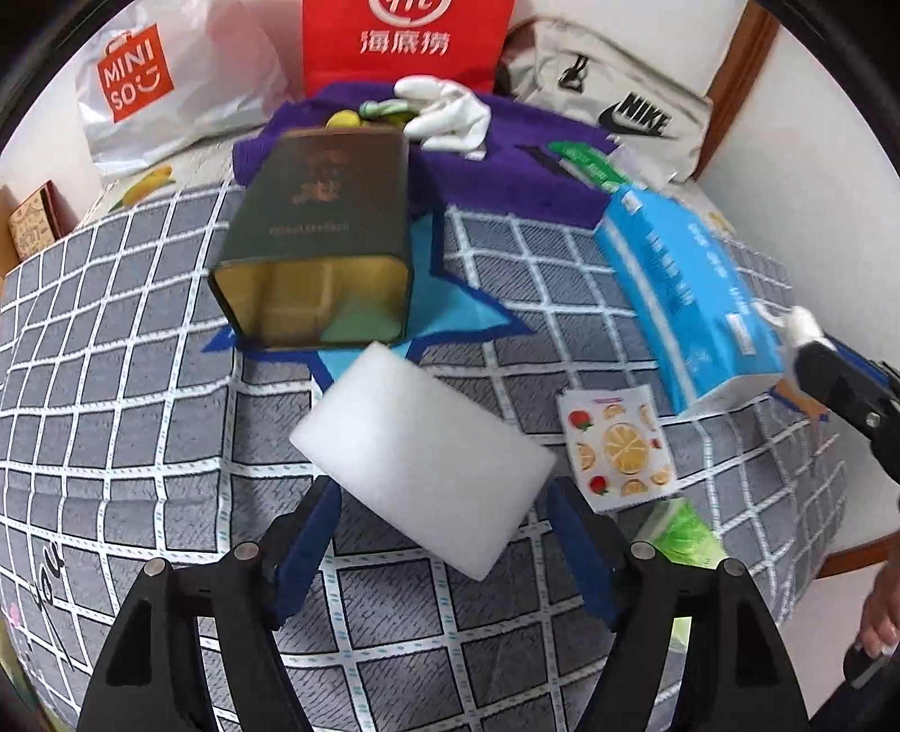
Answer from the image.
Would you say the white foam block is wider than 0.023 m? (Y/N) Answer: Y
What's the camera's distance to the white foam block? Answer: roughly 0.107 m
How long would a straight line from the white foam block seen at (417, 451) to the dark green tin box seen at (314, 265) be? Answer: roughly 0.072 m
